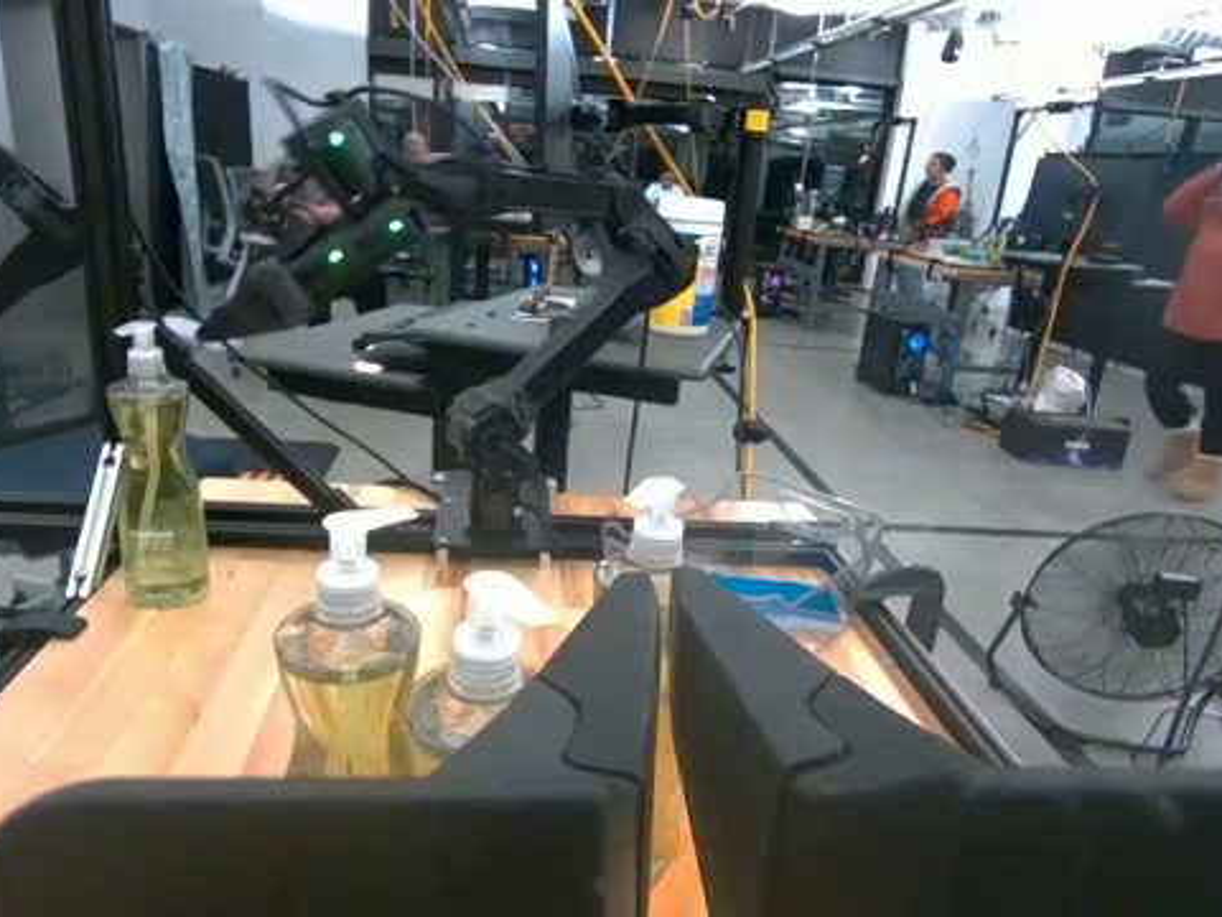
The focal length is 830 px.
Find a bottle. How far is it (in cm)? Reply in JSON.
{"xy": [148, 396], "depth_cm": 67.7}
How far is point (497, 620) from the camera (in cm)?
30.8
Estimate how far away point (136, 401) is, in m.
0.676
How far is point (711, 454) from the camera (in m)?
3.811
